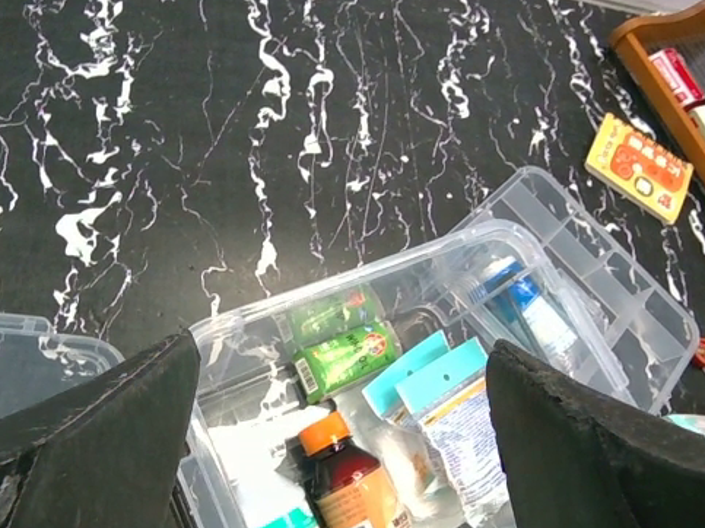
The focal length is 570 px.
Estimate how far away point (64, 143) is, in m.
0.396
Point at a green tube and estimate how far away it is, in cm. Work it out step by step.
Position in the image: (353, 355)
Edge pixels: (301, 380), (395, 333)
Apparent span = sqrt((395 - 301)^2 + (380 - 333)^2) = 105 px
True span ≈ 7.0 cm
Depth = focal length * true span / apparent span = 570 * 7.0 / 105 = 38.0 cm
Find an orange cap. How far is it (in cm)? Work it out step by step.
Position in the image: (332, 429)
Edge pixels: (302, 444), (345, 421)
Apparent span = sqrt((345 - 302)^2 + (444 - 421)^2) = 49 px
True span ≈ 2.8 cm
Depth = focal length * true span / apparent span = 570 * 2.8 / 49 = 32.6 cm
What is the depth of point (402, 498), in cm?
34.8
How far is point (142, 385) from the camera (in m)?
0.111
